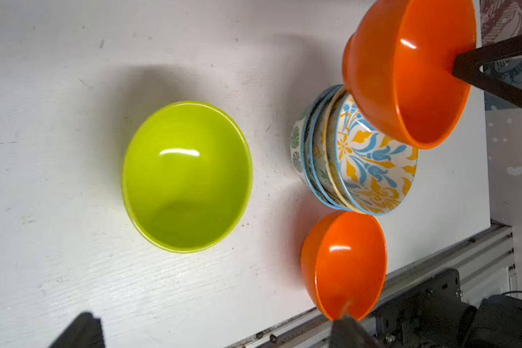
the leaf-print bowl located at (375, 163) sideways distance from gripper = 17 cm to the right.
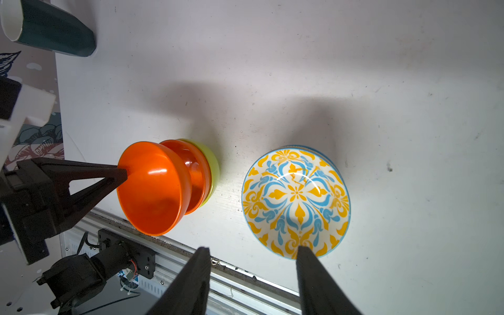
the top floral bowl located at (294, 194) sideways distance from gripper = 6 cm to the right.
